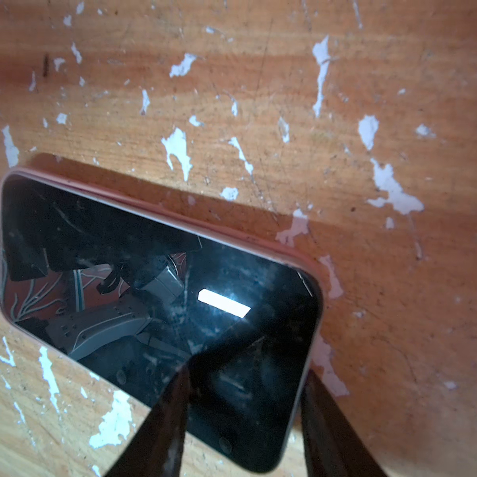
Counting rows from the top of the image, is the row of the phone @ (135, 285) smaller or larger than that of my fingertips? smaller
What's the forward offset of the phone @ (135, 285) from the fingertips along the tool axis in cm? ~2.5 centimeters
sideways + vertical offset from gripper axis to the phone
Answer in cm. left by 4.3 centimeters and up by 2.1 centimeters
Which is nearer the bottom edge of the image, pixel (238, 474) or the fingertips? pixel (238, 474)
